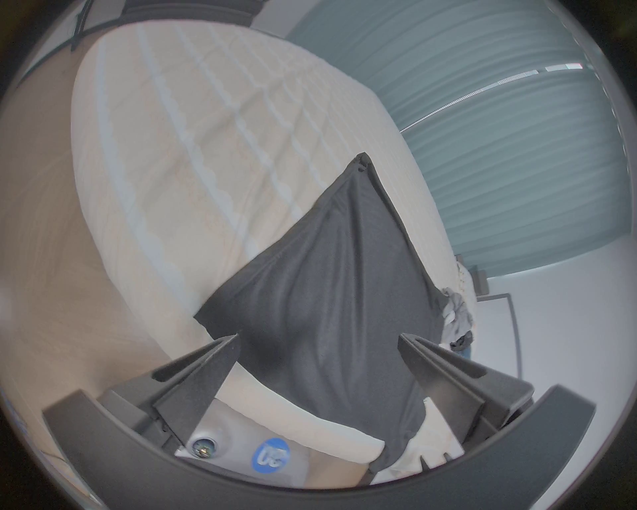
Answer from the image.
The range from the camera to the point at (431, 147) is 1119 mm.
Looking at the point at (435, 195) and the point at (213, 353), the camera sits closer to the point at (213, 353).
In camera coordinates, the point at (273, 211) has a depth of 181 mm.
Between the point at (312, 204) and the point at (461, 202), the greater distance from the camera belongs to the point at (461, 202).
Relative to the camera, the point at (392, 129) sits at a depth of 803 mm.
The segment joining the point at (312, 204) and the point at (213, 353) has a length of 197 mm.
